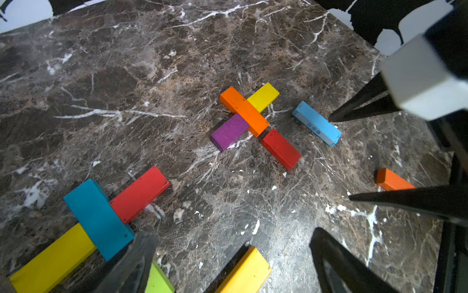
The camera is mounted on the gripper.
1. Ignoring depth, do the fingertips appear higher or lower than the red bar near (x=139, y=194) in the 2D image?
lower
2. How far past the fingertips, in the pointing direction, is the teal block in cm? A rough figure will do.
6
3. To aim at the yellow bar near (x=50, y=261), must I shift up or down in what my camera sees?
down
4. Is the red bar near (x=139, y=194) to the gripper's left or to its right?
left
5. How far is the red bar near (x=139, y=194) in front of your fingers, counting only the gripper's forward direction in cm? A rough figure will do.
8
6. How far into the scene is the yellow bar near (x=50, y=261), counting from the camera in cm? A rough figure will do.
16
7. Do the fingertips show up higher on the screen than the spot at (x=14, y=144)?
no
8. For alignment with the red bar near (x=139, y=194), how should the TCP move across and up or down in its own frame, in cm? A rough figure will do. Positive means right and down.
(-11, 5)
